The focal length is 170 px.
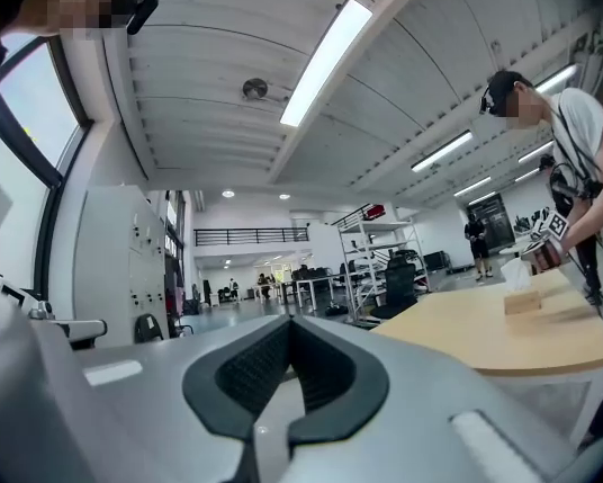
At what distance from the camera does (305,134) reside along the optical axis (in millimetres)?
2022

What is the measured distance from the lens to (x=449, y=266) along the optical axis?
4713mm

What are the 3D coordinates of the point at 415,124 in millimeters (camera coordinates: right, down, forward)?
(1715, -1704, 1929)

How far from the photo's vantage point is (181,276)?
2400 millimetres

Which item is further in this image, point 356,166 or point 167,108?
point 356,166

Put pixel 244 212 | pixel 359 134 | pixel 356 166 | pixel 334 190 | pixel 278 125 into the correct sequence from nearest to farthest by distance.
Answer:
pixel 278 125
pixel 359 134
pixel 356 166
pixel 334 190
pixel 244 212

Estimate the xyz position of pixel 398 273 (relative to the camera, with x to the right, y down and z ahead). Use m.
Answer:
(1.370, 0.451, 2.208)

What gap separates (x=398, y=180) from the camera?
358.1cm

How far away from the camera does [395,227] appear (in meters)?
3.570

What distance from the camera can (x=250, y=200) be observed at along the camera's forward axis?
5.912 metres

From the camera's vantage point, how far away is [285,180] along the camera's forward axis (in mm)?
2862

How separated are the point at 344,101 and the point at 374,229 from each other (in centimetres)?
233.8

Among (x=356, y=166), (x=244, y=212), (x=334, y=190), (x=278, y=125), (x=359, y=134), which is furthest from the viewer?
(x=244, y=212)

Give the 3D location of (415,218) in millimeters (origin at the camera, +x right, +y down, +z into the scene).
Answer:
(3966, -745, 5262)

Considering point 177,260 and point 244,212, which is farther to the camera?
point 244,212

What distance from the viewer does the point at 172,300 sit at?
6.904 ft

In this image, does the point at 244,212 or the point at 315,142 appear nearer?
the point at 315,142

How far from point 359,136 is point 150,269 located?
2964 millimetres

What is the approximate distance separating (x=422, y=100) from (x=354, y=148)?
46.96 inches

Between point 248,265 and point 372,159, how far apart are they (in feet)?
18.180

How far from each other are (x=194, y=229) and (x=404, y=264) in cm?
587.6

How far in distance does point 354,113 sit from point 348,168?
4.089 feet

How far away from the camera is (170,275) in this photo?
6.956 feet
